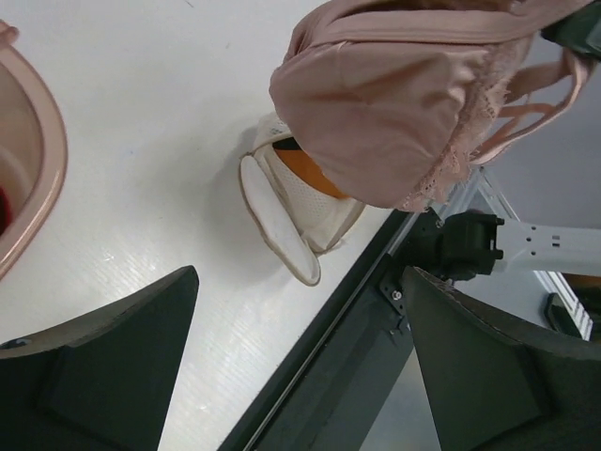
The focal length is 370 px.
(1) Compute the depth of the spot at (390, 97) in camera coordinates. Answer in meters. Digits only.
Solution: 0.206
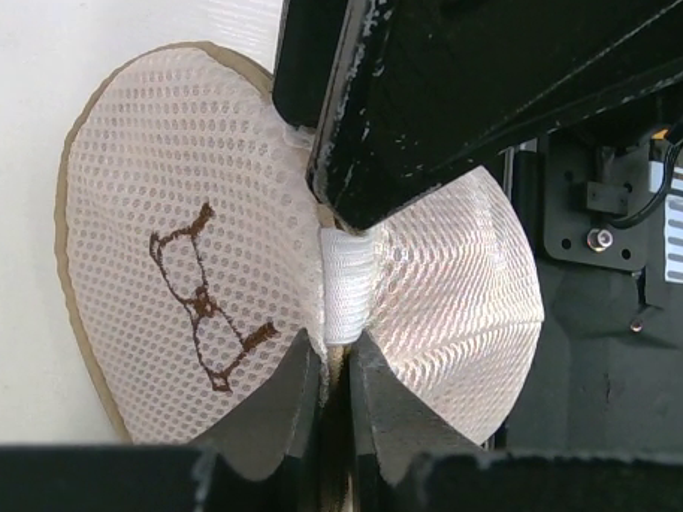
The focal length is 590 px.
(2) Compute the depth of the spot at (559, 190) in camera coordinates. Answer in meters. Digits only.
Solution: 0.334
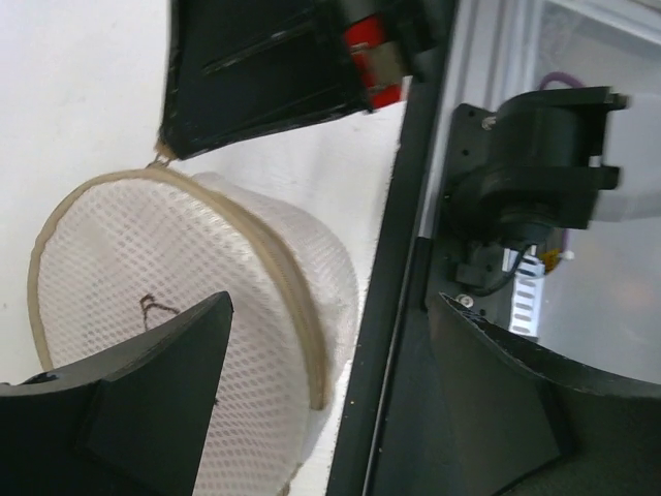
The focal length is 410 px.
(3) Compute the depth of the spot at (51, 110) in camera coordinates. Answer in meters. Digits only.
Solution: 0.307
